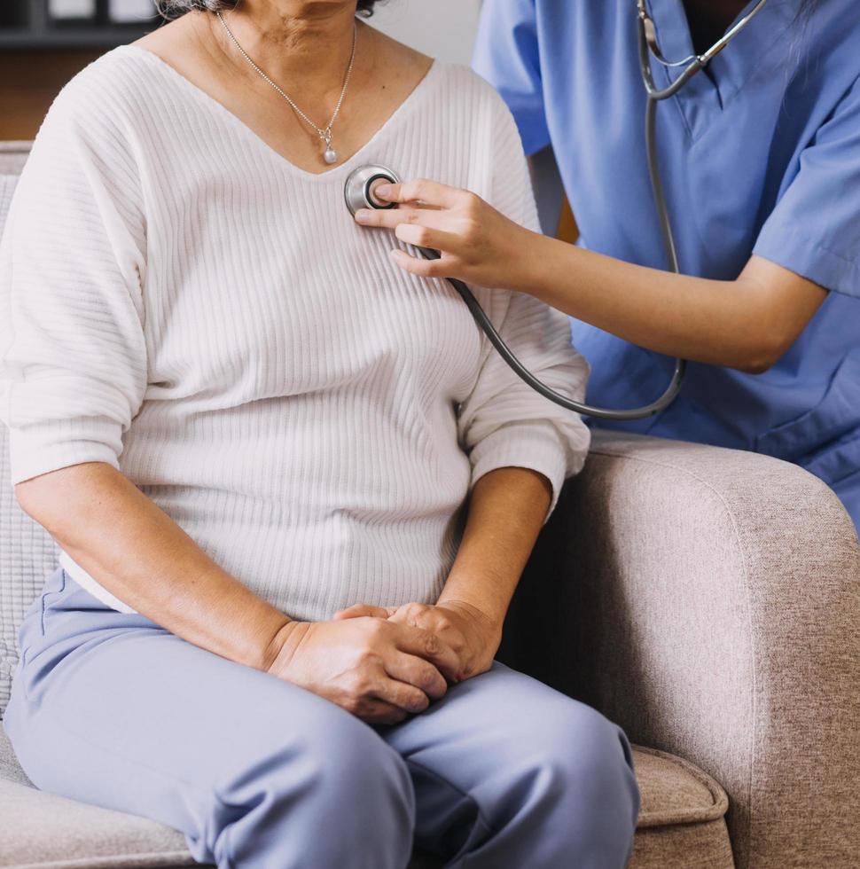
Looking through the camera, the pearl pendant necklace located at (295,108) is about 1.46m away.
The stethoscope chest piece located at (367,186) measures 0.04m across.
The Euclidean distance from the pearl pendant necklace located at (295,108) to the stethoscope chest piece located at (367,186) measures 0.09m.
